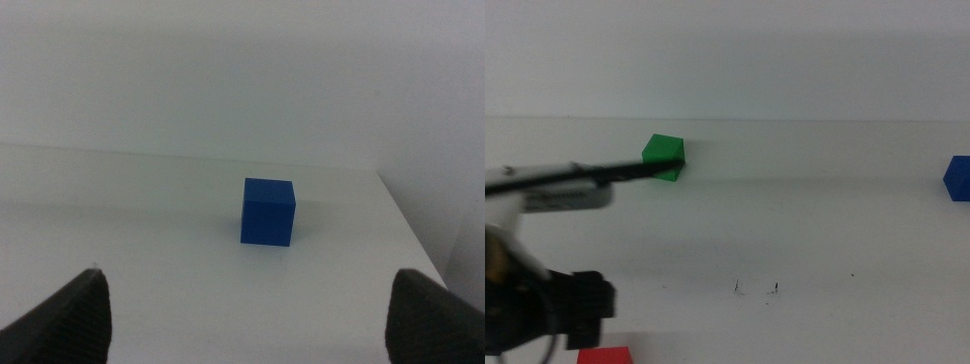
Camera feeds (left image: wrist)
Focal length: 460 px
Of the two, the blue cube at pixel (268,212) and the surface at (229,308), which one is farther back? the blue cube at pixel (268,212)
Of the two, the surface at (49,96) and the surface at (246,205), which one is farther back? the surface at (49,96)
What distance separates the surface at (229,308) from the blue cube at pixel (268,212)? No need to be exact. 10 cm
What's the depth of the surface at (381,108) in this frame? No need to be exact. 63 cm
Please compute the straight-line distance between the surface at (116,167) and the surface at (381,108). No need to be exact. 36 cm
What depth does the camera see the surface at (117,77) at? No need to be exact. 60 cm
